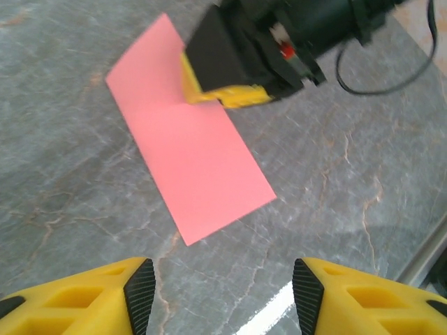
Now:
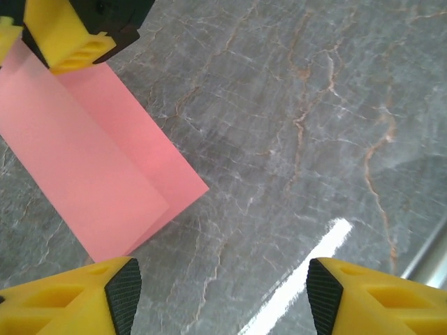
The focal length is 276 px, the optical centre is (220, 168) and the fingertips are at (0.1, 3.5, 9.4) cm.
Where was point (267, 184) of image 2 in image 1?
[301, 210]
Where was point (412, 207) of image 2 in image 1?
[390, 248]
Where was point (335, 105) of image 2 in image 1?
[347, 169]
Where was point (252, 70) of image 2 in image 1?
[298, 132]
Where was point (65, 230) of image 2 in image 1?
[163, 208]
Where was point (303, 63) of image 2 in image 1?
[330, 136]
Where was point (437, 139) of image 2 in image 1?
[406, 207]
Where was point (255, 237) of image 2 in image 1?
[291, 244]
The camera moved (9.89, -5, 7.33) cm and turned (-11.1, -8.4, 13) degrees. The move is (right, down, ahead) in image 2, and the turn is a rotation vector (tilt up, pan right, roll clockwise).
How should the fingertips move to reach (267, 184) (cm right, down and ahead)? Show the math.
Match in image 1: (301, 210)
Lens distortion: small
Without the rotation = (301, 210) rotated by (11.1, 8.4, -13) degrees = (348, 132)
Parallax in x = 348 - 267 = 81 px
Pixels from centre = 348 - 220 = 128 px
Depth = (focal length × move right - pixels from centre × move ahead) / parallax = (276 × 9.89 - 128 × 7.33) / 81 = (2729.64 - 938.24) / 81 = 1791.4 / 81 = 22.1 cm
Right of the camera = (x - centre x) × depth / focal length = (267 - 220) × 22.1 / 276 = 3.8 cm
Down from the camera = (y - centre y) × depth / focal length = (184 - 168) × 22.1 / 276 = 1.3 cm
Offset = (right, down, depth) - fingertips = (3.8, 1.3, 22.1) - (0.1, 3.5, 9.4) = (3.7, -2.2, 12.7) cm
Between the fingers? no
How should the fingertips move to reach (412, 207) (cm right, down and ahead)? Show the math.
Match in image 1: (390, 248)
Lens distortion: small
Without the rotation = (390, 248) rotated by (11.1, 8.4, -13) degrees = (456, 151)
Parallax in y = 151 - 207 = -56 px
Pixels from centre = 151 - 168 = -17 px
Depth = (focal length × move down - pixels from centre × move ahead) / parallax = (276 × (-5) - (-17) × 7.33) / (-56) = (-1380 - (-124.61)) / (-56) = -1255.39 / (-56) = 22.4 cm
Right of the camera ≈ 15.8 cm
Down from the camera ≈ 3.3 cm
Offset = (right, down, depth) - fingertips = (15.8, 3.3, 22.4) - (0.1, 3.5, 9.4) = (15.7, -0.2, 13.0) cm
Between the fingers? no
